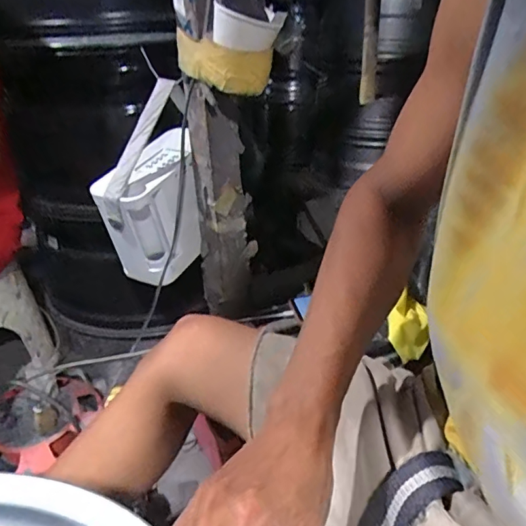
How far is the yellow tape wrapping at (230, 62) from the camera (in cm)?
62.4
